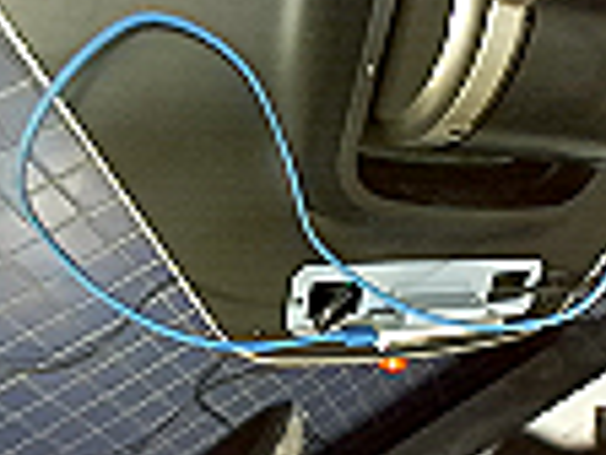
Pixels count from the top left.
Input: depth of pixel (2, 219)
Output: Around 571 millimeters.
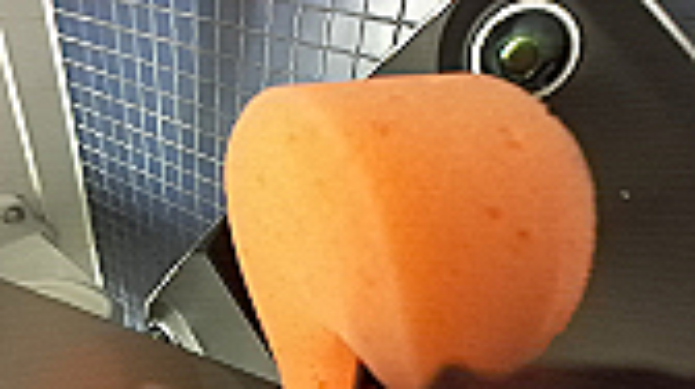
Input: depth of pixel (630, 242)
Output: Around 206 millimeters.
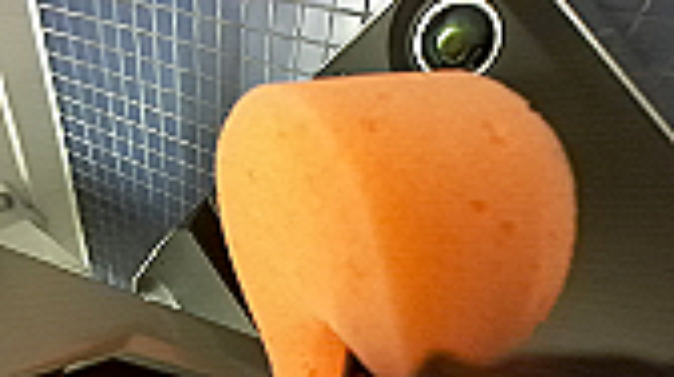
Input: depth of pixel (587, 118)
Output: Around 211 millimeters.
